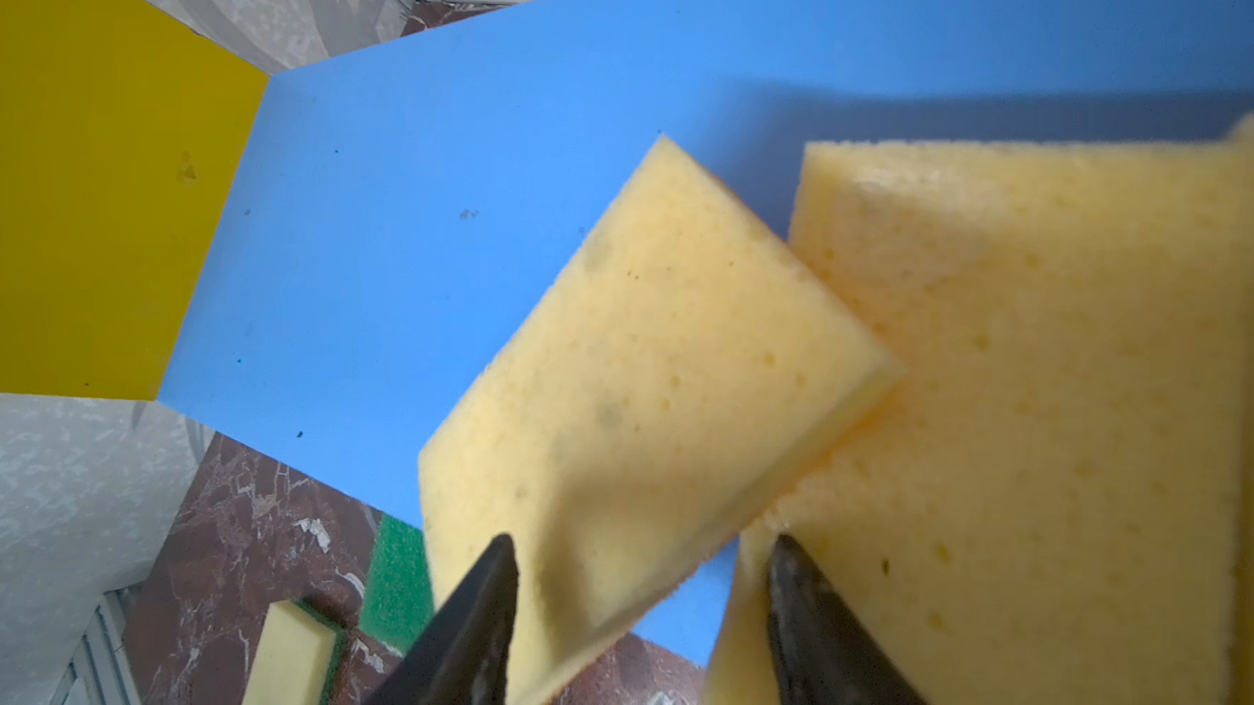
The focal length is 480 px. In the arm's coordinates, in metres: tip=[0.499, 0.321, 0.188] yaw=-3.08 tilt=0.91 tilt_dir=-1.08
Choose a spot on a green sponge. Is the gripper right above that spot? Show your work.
Green sponge: at (399, 601)
Where the gripper would land: (632, 558)
Error right in the image: about -0.260 m
Error up in the image: about -0.064 m
Image right, in the arm's axes = (cos(yaw), sin(yaw)) = (cos(-3.08), sin(-3.08)) = (-0.998, -0.062)
Image up, in the arm's axes = (-sin(yaw), cos(yaw)) = (0.062, -0.998)
Move = error right * image right + error up * image up = -0.260 * (-0.998, -0.062) + (-0.064) * (0.062, -0.998) = (0.256, 0.080) m
New position = tip + move = (0.499, 0.321) + (0.256, 0.080) = (0.755, 0.401) m
Length of the move = sqrt(0.256^2 + 0.080^2) = 0.268 m
Lined up (within 0.02 m)? 0.268 >= 0.02, so no
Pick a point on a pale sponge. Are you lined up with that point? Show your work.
Pale sponge: at (689, 366)
Where the gripper would land: (632, 558)
Error right in the image: about 0.016 m
Error up in the image: about 0.034 m
Image right, in the arm's axes = (cos(yaw), sin(yaw)) = (cos(-3.08), sin(-3.08)) = (-0.998, -0.062)
Image up, in the arm's axes = (-sin(yaw), cos(yaw)) = (0.062, -0.998)
Move = error right * image right + error up * image up = 0.016 * (-0.998, -0.062) + 0.034 * (0.062, -0.998) = (-0.014, -0.035) m
New position = tip + move = (0.499, 0.321) + (-0.014, -0.035) = (0.485, 0.286) m
Length of the move = sqrt((-0.014)^2 + (-0.035)^2) = 0.038 m
Lined up (within 0.02 m)? 0.038 >= 0.02, so no
